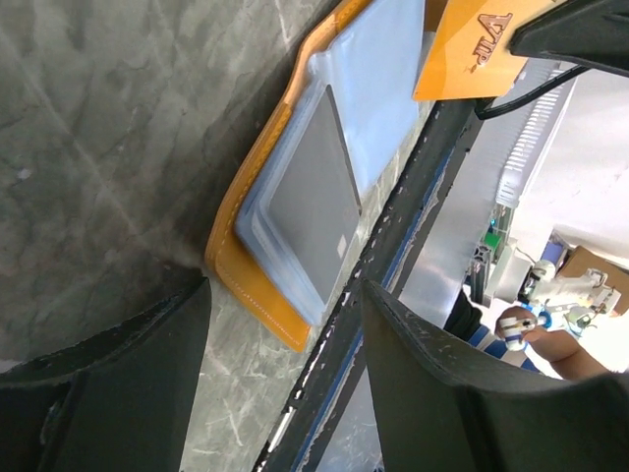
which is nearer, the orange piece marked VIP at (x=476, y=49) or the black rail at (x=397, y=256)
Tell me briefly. Looks like the orange piece marked VIP.
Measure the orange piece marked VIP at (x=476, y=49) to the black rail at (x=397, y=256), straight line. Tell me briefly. Around 17.0 centimetres, point to point.
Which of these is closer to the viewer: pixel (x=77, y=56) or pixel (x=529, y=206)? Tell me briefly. Pixel (x=77, y=56) sits closer.
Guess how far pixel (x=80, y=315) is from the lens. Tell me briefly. Somewhere near 11.2 centimetres.
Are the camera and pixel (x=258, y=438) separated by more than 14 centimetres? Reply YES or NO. YES.
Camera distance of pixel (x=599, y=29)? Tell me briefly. About 19.2 centimetres from the camera.
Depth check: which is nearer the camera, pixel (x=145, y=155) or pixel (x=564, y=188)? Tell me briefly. Pixel (x=145, y=155) is in front.
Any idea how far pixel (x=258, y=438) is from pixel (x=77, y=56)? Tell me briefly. Just about 22.4 centimetres.
